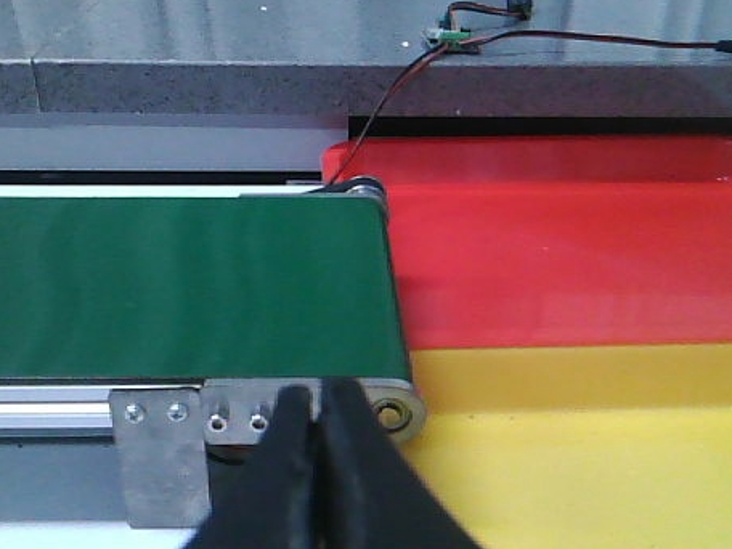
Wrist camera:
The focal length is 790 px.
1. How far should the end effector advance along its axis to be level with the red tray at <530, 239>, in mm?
380 millimeters
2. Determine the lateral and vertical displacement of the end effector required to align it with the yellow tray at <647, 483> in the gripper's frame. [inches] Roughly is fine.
right: 5 inches; down: 6 inches
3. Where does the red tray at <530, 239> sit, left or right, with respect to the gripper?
right
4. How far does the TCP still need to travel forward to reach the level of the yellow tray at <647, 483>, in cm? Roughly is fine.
18 centimeters
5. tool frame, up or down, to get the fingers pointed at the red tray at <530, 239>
down
